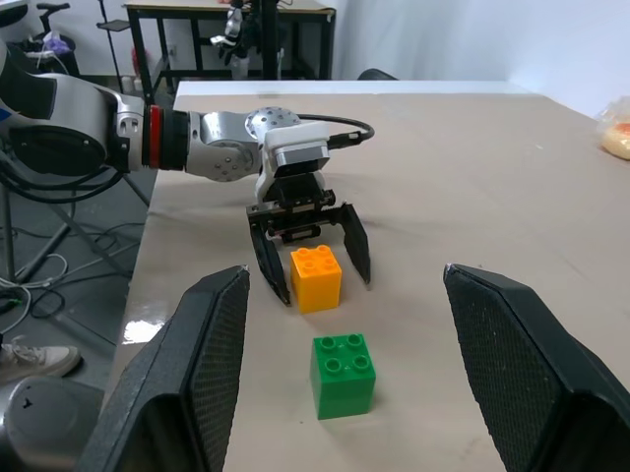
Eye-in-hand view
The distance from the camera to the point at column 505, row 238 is 39 centimetres.
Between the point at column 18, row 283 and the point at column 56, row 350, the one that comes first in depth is the point at column 56, row 350.
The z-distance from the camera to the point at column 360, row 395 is 21 centimetres.
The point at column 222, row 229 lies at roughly 37 centimetres from the camera.
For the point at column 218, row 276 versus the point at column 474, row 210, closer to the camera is the point at column 218, row 276.
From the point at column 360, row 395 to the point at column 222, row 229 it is 21 centimetres.
